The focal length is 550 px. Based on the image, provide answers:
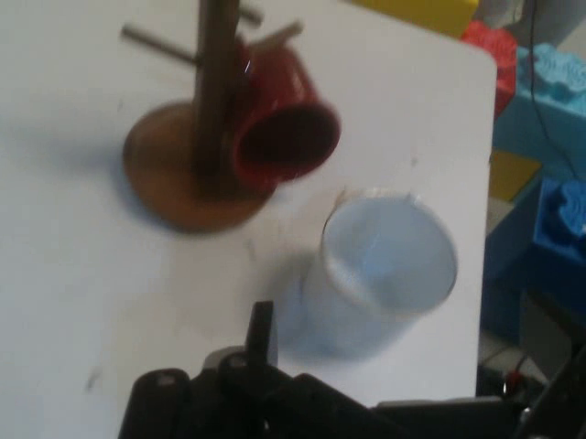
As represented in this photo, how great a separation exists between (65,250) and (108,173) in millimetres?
86

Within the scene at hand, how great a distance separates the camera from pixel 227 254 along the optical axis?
0.49 meters

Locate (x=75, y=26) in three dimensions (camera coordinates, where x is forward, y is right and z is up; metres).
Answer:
(0.598, -0.234, 0.206)

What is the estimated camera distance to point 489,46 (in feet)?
3.59

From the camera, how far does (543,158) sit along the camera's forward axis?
1196 millimetres

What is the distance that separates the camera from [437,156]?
613mm

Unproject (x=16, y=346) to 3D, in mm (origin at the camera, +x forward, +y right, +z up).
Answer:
(413, -205, -94)

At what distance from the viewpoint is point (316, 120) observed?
0.48m

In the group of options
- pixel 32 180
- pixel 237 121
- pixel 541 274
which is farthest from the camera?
pixel 541 274

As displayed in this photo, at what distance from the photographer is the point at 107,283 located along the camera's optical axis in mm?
454

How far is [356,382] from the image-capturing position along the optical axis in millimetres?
452

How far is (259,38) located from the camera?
0.65 meters

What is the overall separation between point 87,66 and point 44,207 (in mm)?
175

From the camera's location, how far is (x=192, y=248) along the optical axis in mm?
487

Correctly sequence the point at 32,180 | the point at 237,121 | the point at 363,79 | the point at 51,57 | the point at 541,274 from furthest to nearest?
the point at 541,274, the point at 363,79, the point at 51,57, the point at 32,180, the point at 237,121

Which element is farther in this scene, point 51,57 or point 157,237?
point 51,57

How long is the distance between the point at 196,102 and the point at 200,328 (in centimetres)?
18.3

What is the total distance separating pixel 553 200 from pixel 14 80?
82.0 centimetres

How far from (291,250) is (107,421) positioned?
0.21m

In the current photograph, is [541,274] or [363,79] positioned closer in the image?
[363,79]

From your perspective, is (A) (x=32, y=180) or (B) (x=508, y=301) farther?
(B) (x=508, y=301)

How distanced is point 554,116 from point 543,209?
10.47 inches

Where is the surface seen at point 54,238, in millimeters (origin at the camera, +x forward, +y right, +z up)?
(465, -200, -16)
